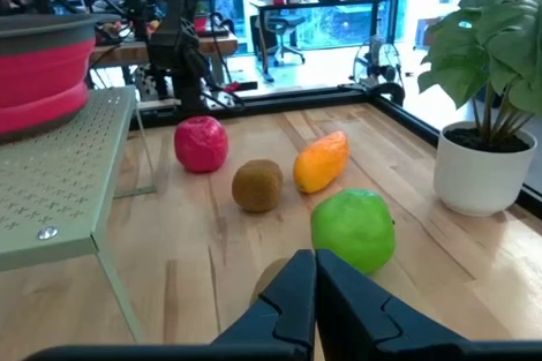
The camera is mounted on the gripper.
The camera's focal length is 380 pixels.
<question>To bring the green ball and the gripper together by moving only the gripper, which way should it go in the camera view: left or right?</question>
<answer>Right</answer>
<question>Suppose the gripper picks items starting from the bottom of the frame and working up. Which of the small orange fruit located at (x=318, y=166) or the green ball does it pick first?</question>
<answer>The green ball</answer>
<question>If the kiwi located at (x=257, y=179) and the green ball swapped places, on which side of the kiwi would the green ball then be in the image, right or left?</question>
<answer>Left</answer>
